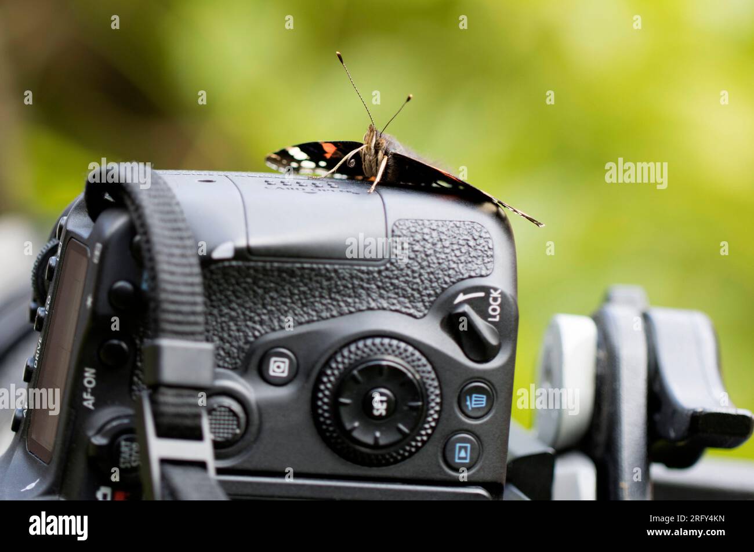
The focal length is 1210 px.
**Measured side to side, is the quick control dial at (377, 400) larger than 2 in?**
No.

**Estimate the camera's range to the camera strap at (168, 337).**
~9.8 in.

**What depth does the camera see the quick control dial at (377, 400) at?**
~11.0 in.

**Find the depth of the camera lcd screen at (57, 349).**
~11.4 in.

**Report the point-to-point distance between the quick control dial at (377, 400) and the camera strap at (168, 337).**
~2.2 in.

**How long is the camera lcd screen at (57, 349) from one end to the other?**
~2.1 in.

